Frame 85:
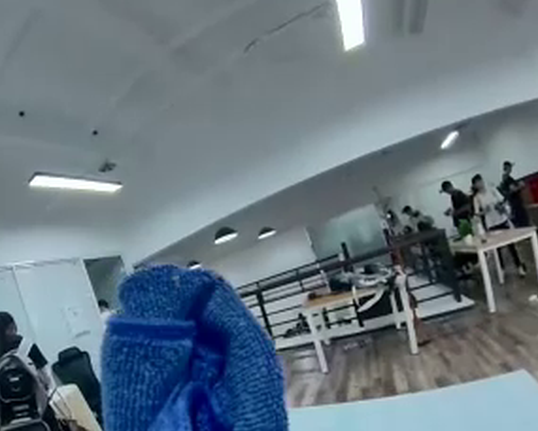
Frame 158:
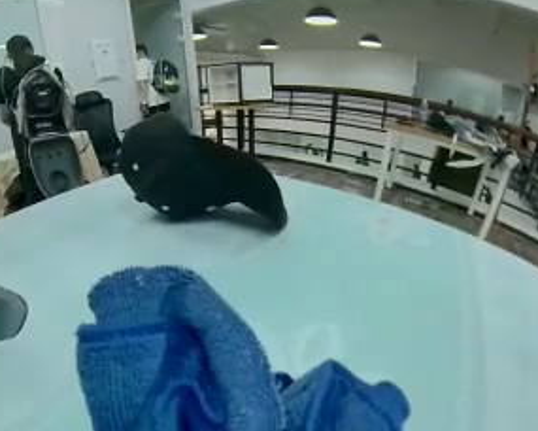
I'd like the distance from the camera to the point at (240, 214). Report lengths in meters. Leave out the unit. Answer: 0.45
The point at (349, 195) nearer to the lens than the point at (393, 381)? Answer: nope
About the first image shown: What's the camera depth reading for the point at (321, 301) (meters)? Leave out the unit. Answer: 2.76
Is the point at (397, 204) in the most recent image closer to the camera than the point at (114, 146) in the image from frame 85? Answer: yep
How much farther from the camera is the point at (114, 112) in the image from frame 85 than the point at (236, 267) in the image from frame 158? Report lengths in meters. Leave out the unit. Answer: 2.96
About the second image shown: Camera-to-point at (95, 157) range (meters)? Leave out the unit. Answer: 2.19
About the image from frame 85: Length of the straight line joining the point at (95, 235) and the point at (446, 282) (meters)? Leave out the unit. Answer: 5.48
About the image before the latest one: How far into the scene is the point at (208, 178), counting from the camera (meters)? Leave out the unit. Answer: 4.43
